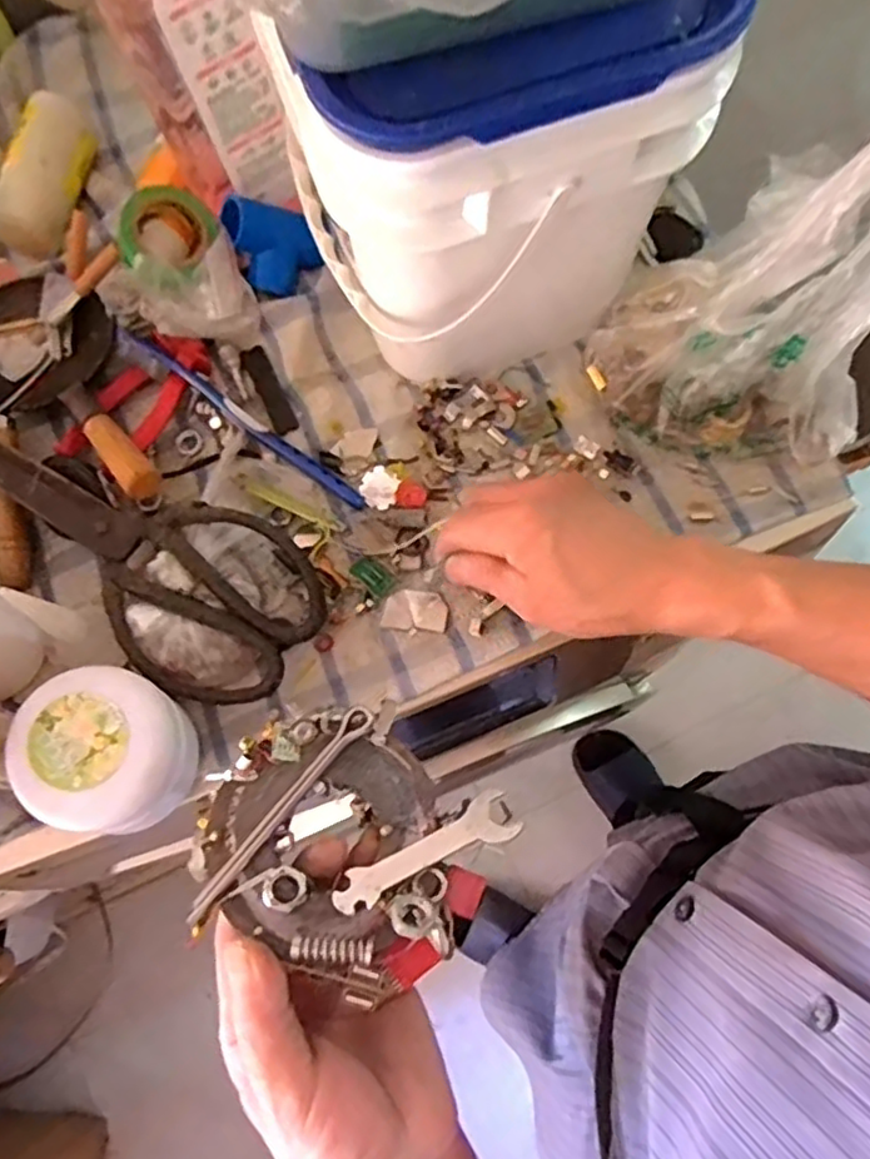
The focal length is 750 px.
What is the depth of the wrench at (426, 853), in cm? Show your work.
Edges: (336, 909), (508, 809)
Real span across the line of sight ~ 8.3 cm
Span in the image = sqrt((508 - 336)**2 + (909 - 809)**2) = 199 px
Distance from the camera = focal length * real span / span in the image = 750 * 8.3 / 199 = 31.3 cm
